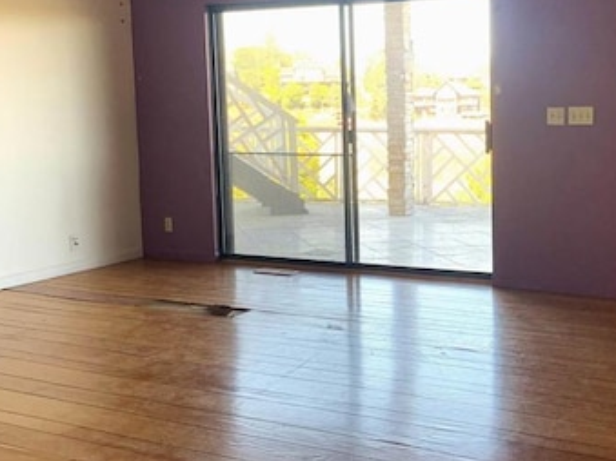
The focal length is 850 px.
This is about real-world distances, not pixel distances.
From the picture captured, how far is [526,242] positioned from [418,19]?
1.74 metres

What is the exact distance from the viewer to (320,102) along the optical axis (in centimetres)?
634

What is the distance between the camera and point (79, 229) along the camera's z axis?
22.0ft

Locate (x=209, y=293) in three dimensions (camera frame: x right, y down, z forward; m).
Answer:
(-0.64, 0.41, 5.80)

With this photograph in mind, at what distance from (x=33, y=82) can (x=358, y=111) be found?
2.32 meters

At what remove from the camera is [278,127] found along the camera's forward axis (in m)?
6.56

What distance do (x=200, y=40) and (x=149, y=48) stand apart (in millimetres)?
510

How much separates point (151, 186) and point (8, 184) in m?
1.23

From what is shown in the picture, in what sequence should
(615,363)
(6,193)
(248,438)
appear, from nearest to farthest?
(248,438) → (615,363) → (6,193)

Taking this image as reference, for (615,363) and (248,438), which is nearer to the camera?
(248,438)

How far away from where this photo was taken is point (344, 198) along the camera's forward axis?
20.7 ft

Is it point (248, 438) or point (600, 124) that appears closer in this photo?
point (248, 438)

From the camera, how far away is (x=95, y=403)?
150 inches

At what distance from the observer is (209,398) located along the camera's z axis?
3770 mm

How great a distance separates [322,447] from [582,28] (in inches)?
125

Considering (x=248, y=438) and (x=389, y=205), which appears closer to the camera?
(x=248, y=438)

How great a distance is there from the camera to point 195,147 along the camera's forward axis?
6.80m

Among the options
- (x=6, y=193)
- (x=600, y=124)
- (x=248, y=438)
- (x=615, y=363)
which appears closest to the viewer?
(x=248, y=438)

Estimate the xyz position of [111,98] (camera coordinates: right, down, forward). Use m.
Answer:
(-1.53, -1.04, 6.86)

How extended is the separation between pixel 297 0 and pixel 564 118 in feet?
7.22

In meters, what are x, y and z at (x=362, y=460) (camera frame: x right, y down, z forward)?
(0.20, 0.81, 3.05)

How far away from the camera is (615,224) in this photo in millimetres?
5078

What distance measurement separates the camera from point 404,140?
665 centimetres
